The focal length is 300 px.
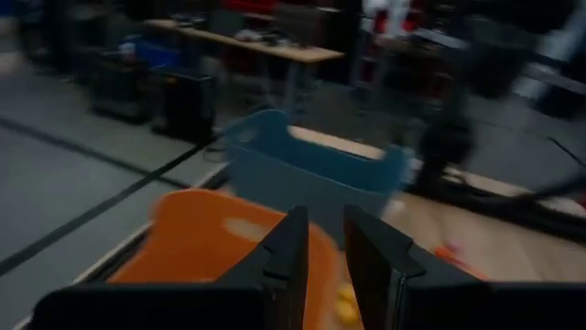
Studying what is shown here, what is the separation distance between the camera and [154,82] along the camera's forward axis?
2.283 meters

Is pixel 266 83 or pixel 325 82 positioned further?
pixel 325 82

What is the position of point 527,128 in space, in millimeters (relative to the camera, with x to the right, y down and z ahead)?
(2825, -470, 3551)

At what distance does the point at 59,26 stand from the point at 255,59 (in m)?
1.879

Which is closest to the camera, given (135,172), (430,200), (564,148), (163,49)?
(430,200)

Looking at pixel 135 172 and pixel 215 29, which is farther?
pixel 215 29

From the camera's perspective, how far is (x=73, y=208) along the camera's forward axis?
5.095ft

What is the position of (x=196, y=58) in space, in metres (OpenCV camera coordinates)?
(-0.998, -1.108, 2.991)

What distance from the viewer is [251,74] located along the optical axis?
3391 millimetres

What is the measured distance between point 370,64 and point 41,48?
355.1 centimetres

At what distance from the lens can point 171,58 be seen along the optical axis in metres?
2.660

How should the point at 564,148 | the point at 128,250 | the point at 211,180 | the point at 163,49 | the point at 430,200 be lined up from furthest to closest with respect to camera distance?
the point at 564,148, the point at 163,49, the point at 430,200, the point at 211,180, the point at 128,250

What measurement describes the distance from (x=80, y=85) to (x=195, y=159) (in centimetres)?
189.5

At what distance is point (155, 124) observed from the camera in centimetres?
242.5

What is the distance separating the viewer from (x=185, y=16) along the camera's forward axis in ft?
9.239

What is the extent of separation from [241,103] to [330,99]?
114.2cm

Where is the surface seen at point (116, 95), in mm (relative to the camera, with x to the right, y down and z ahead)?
(-1480, -596, 2441)

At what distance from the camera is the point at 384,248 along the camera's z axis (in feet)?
0.232

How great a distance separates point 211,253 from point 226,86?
3583 mm

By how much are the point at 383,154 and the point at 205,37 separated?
95.87 inches

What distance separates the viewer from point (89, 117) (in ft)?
8.095

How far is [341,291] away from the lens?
1.178ft

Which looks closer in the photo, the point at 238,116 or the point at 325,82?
the point at 238,116
